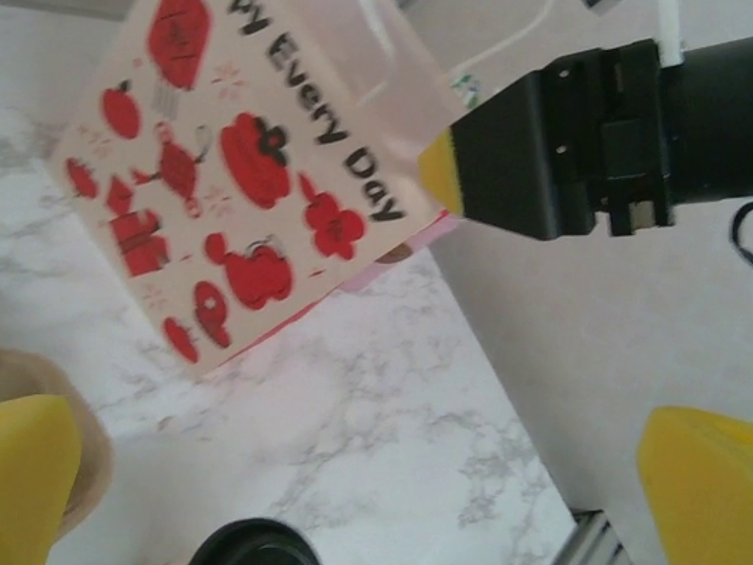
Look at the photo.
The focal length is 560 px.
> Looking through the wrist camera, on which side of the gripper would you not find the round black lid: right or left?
Right.
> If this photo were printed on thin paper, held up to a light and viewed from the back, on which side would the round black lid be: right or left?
Right.
